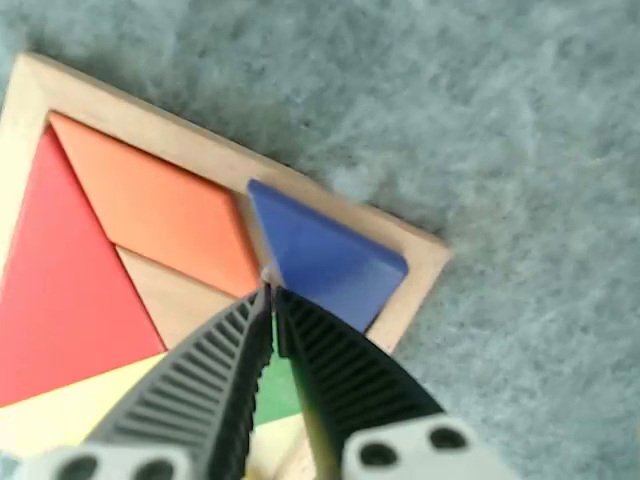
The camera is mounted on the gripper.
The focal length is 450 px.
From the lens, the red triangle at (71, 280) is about 12.7 cm away.
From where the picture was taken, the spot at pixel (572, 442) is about 16.0 cm away.
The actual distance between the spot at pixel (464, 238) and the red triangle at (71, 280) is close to 11.3 cm.
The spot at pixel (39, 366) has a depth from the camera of 13.7 cm.
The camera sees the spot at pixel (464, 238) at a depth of 13.4 cm.
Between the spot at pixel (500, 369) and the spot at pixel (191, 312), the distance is 10.1 cm.
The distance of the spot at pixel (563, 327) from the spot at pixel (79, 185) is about 14.9 cm.
